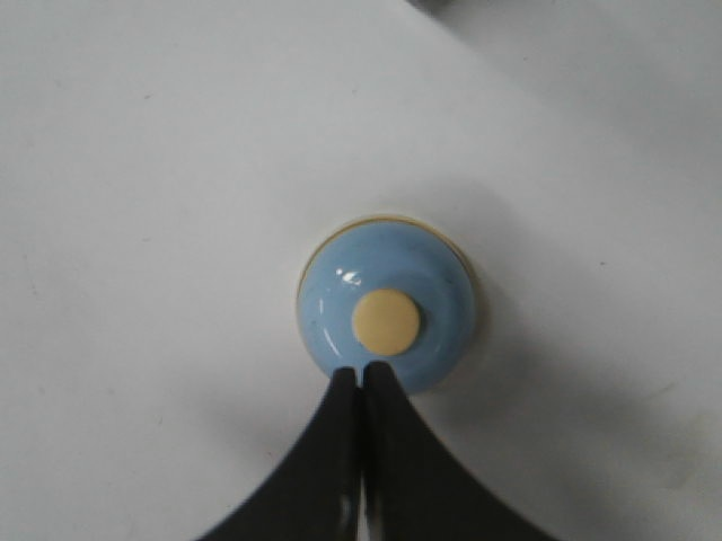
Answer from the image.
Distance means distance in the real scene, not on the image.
Can you estimate how far the spot at pixel (25, 130) is from the spot at pixel (483, 516)? 21.3 centimetres
How do the spot at pixel (25, 130) and the spot at pixel (483, 516) compare, which is closer to the camera? the spot at pixel (483, 516)
Length of the straight line joining the spot at pixel (149, 416) and the spot at pixel (448, 414)? 11.3 centimetres
What depth would a depth sensor at the camera report for the spot at pixel (323, 200)? 20.5 centimetres
Could you estimate how far the spot at pixel (448, 414) is from the camera? 20.8 centimetres
Can you tell how far the spot at pixel (149, 416) is from the camera? 21.2 centimetres
If you measured straight from the spot at pixel (116, 482) to the spot at pixel (323, 200) with a ruler, what would you get? 13.4 centimetres
